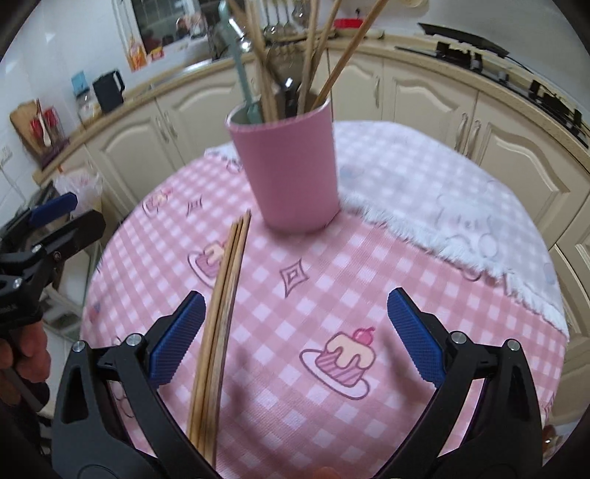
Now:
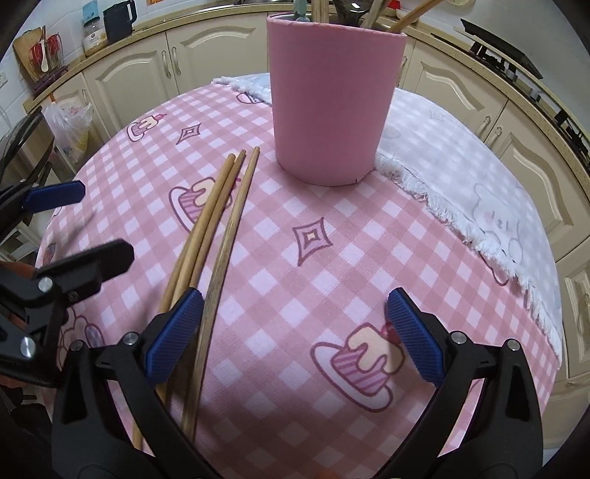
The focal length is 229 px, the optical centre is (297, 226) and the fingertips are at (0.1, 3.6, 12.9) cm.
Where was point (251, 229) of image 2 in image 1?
[250, 276]
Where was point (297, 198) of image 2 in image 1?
[280, 247]
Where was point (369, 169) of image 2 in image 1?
[335, 211]
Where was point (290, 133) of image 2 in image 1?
[267, 202]
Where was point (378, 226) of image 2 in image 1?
[345, 256]
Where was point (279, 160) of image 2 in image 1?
[266, 220]
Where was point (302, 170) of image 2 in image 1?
[282, 225]
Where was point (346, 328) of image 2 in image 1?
[324, 337]
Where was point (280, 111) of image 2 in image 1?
[256, 189]
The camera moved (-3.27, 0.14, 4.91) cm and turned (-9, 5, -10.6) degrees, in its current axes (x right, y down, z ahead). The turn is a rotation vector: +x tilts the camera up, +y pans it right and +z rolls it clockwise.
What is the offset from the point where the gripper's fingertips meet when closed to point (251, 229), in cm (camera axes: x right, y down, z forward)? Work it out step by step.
Match in image 1: (250, 276)
Lens distortion: too large to triangulate
Depth by eye: about 14.0 cm
Right of the camera = (x - centre x) * depth / focal length = (251 - 297) * 14.0 / 229 = -2.8 cm
Down from the camera = (y - centre y) * depth / focal length = (229 - 226) * 14.0 / 229 = 0.2 cm
From the fingertips = (right, down, depth) - fingertips = (-2.8, 0.2, 14.0) - (0.1, 3.6, 12.9) = (-2.9, -3.4, 1.1) cm
Between the fingers? no
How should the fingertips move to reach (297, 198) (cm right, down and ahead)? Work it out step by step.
Match in image 1: (280, 247)
Lens distortion: small
Corrected for the turn = (280, 247) rotated by (9, -5, 10.6) degrees = (260, 206)
Shift in x = 260 - 297 = -37 px
Pixels from centre = 260 - 297 = -37 px
Depth = (focal length * move right - pixels from centre * move ahead) / shift = (229 * (-3.27) - (-37) * 4.91) / (-37) = (-748.83 - (-181.67)) / (-37) = -567.16 / (-37) = 15.3 cm
Right of the camera = (x - centre x) * depth / focal length = (297 - 297) * 15.3 / 229 = 0.0 cm
Down from the camera = (y - centre y) * depth / focal length = (198 - 226) * 15.3 / 229 = -1.9 cm
From the fingertips = (right, down, depth) - fingertips = (0.0, -1.9, 15.3) - (0.1, 3.6, 12.9) = (-0.1, -5.5, 2.4) cm
Between the fingers? no
